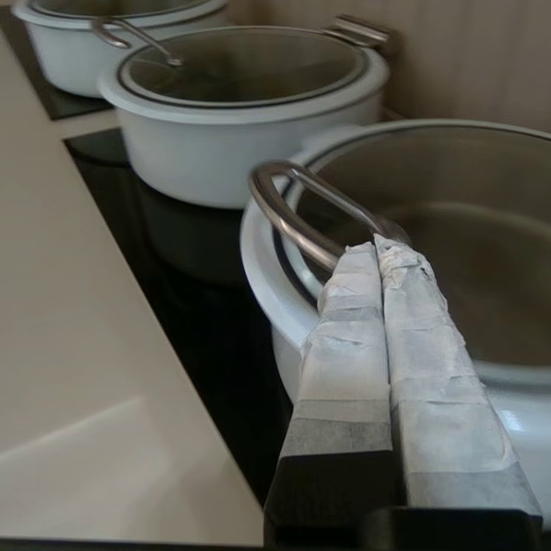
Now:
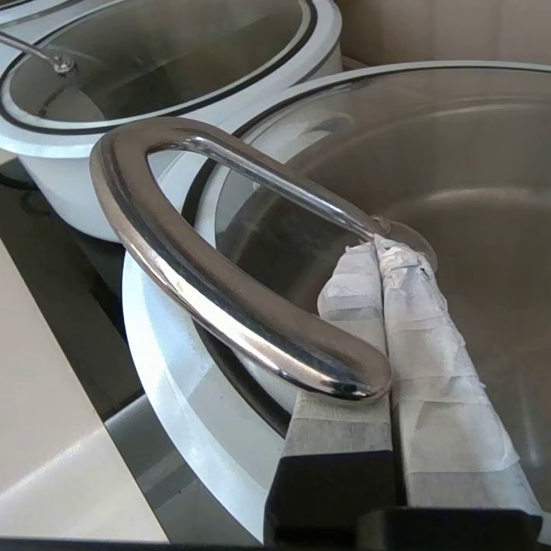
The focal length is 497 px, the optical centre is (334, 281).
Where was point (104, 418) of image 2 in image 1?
[158, 308]
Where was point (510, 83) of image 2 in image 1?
[499, 124]
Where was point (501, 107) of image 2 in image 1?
[490, 139]
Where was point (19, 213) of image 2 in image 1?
[102, 166]
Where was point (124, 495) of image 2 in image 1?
[168, 355]
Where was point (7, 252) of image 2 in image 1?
[90, 191]
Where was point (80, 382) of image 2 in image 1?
[141, 283]
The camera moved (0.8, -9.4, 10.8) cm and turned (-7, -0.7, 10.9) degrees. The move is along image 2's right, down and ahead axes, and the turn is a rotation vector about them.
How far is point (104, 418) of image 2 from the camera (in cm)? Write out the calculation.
In image 1: (158, 308)
Lens distortion: small
Corrected for the turn = (158, 308) rotated by (7, 0.7, -10.9) degrees = (168, 280)
Disparity in y = 280 − 418 = -138 px
Pixels from centre = 280 − 281 = -1 px
Depth = (focal length × move down − pixels from centre × move ahead) ÷ disparity = (497 × (-9.4) − (-1) × 10.8) ÷ (-138) = (-4671.8 − (-10.8)) ÷ (-138) = -4661 ÷ (-138) = 33.8 cm
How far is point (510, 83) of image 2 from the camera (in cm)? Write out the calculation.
In image 1: (499, 124)
Lens distortion: small
Corrected for the turn = (499, 124) rotated by (7, 0.7, -10.9) degrees = (474, 22)
Disparity in y = 22 − 83 = -61 px
Pixels from centre = 22 − 281 = -259 px
Depth = (focal length × move down − pixels from centre × move ahead) ÷ disparity = (497 × (-9.4) − (-259) × 10.8) ÷ (-61) = (-4671.8 − (-2797.2)) ÷ (-61) = -1874.6 ÷ (-61) = 30.7 cm
